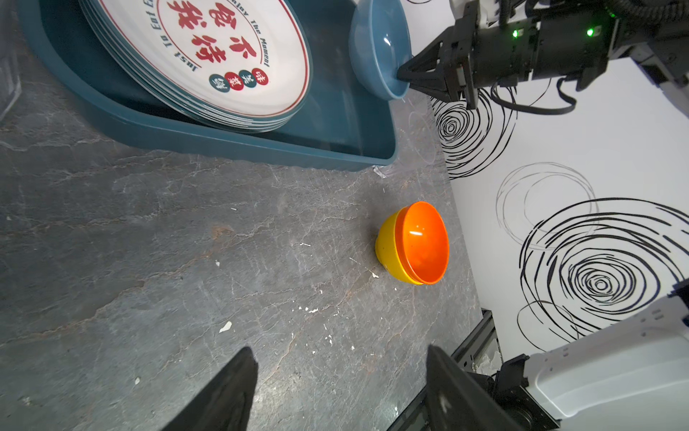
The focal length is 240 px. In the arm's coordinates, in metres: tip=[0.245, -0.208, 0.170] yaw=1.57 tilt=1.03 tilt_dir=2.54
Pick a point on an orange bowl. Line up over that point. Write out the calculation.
Orange bowl: pixel (422, 241)
Spot straight below the gripper: (208, 330)
Gap right in the picture ≈ 0.287 m
Gap up in the picture ≈ 0.107 m
Picture right, in the arm's axes = (cos(yaw), sin(yaw)) = (cos(1.57), sin(1.57)) = (0.001, 1.000)
Picture up, in the arm's axes = (-sin(yaw), cos(yaw)) = (-1.000, 0.001)
Move = gap right × picture right + gap up × picture up = 0.287 × (0.001, 1.000) + 0.107 × (-1.000, 0.001) = (-0.107, 0.287) m
Target = tip + move = (0.245, -0.208) + (-0.107, 0.287) = (0.138, 0.079) m
Distance to move = √((-0.107)² + 0.287²) = 0.306 m
Lined up to begin with (within 0.02 m)? 0.306 ≥ 0.02, so no
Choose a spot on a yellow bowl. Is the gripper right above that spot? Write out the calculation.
Yellow bowl: pixel (386, 247)
Spot straight below the gripper: (208, 330)
Gap right in the picture ≈ 0.210 m
Gap up in the picture ≈ 0.090 m
Picture right, in the arm's axes = (cos(yaw), sin(yaw)) = (cos(1.57), sin(1.57)) = (0.001, 1.000)
Picture up, in the arm's axes = (-sin(yaw), cos(yaw)) = (-1.000, 0.001)
Move = gap right × picture right + gap up × picture up = 0.210 × (0.001, 1.000) + 0.090 × (-1.000, 0.001) = (-0.090, 0.210) m
Target = tip + move = (0.245, -0.208) + (-0.090, 0.210) = (0.155, 0.002) m
Distance to move = √((-0.090)² + 0.210²) = 0.228 m
Lined up (within 0.02 m)? 0.228 ≥ 0.02, so no
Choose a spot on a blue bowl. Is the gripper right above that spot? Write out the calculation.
Blue bowl: pixel (371, 72)
Spot straight below the gripper: (208, 330)
Gap right in the picture ≈ 0.108 m
Gap up in the picture ≈ 0.262 m
Picture right, in the arm's axes = (cos(yaw), sin(yaw)) = (cos(1.57), sin(1.57)) = (0.001, 1.000)
Picture up, in the arm's axes = (-sin(yaw), cos(yaw)) = (-1.000, 0.001)
Move = gap right × picture right + gap up × picture up = 0.108 × (0.001, 1.000) + 0.262 × (-1.000, 0.001) = (-0.262, 0.108) m
Target = tip + move = (0.245, -0.208) + (-0.262, 0.108) = (-0.017, -0.100) m
Distance to move = √((-0.262)² + 0.108²) = 0.283 m
Lined up (within 0.02 m)? 0.283 ≥ 0.02, so no
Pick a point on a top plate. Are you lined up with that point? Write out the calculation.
Top plate: pixel (228, 50)
Spot straight below the gripper: (208, 330)
Gap right in the picture ≈ -0.028 m (measured parallel to the ground, though from here the point appears right of the landing spot)
Gap up in the picture ≈ 0.251 m
Picture right, in the arm's axes = (cos(yaw), sin(yaw)) = (cos(1.57), sin(1.57)) = (0.001, 1.000)
Picture up, in the arm's axes = (-sin(yaw), cos(yaw)) = (-1.000, 0.001)
Move = gap right × picture right + gap up × picture up = -0.028 × (0.001, 1.000) + 0.251 × (-1.000, 0.001) = (-0.251, -0.028) m
Target = tip + move = (0.245, -0.208) + (-0.251, -0.028) = (-0.006, -0.236) m
Distance to move = √((-0.251)² + (-0.028)²) = 0.253 m
Lined up (within 0.02 m)? 0.253 ≥ 0.02, so no
